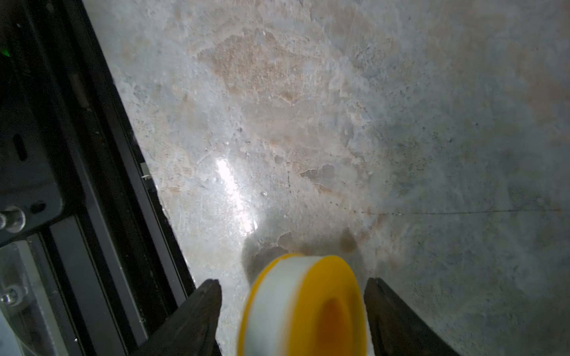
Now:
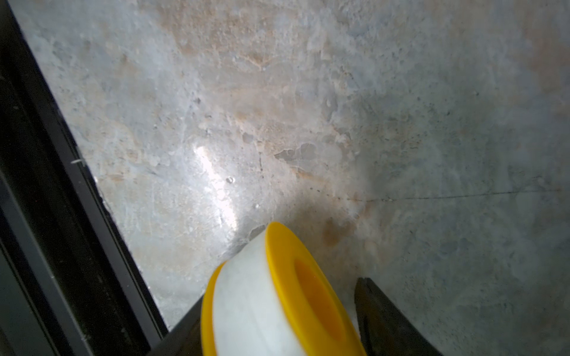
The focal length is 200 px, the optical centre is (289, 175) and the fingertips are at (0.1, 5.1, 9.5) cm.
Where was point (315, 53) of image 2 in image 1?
[335, 92]
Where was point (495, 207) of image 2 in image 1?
[497, 223]
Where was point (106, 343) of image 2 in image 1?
[155, 325]
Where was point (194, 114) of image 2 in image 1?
[236, 140]
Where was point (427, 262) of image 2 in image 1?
[435, 271]
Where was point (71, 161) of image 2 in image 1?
[139, 176]
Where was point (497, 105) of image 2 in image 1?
[495, 134]
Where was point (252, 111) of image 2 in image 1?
[282, 138]
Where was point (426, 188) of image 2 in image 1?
[432, 204]
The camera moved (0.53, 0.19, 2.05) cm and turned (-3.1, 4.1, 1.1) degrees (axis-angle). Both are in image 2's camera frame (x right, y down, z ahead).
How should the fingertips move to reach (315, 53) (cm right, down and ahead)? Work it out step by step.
Same point in image 1: (335, 92)
Lens distortion: small
Without the rotation = (335, 92) rotated by (3.1, -4.1, -1.1) degrees = (319, 80)
Shift in y = 80 - 53 = 27 px
Pixels from centre = 80 - 175 = -95 px
Depth = (focal length · move down - pixels from centre · move ahead) / shift = (200 · 0.19 - (-95) · 2.05) / 27 = (38 - (-194.75)) / 27 = 232.75 / 27 = 8.6 cm
Right of the camera ≈ 1.1 cm
Down from the camera ≈ -4.9 cm
Offset = (right, down, depth) - fingertips = (1.1, -4.9, 8.6) - (0.1, 5.1, 9.5) = (1.0, -10.0, -0.9) cm
Between the fingers? no
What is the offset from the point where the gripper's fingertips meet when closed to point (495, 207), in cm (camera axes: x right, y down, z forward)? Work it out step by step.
Same point in image 1: (497, 223)
Lens distortion: small
Without the rotation = (497, 223) rotated by (3.1, -4.1, -1.1) degrees = (468, 205)
Shift in x = 468 - 495 = -27 px
Pixels from centre = 468 - 289 = 179 px
Depth = (focal length · move right - pixels from centre · move ahead) / shift = (200 · 0.53 - 179 · 2.05) / (-27) = (106 - 366.95) / (-27) = -260.95 / (-27) = 9.7 cm
Right of the camera ≈ 10.0 cm
Down from the camera ≈ 1.4 cm
Offset = (right, down, depth) - fingertips = (10.0, 1.4, 9.7) - (0.1, 5.1, 9.5) = (9.9, -3.7, 0.2) cm
Between the fingers? no
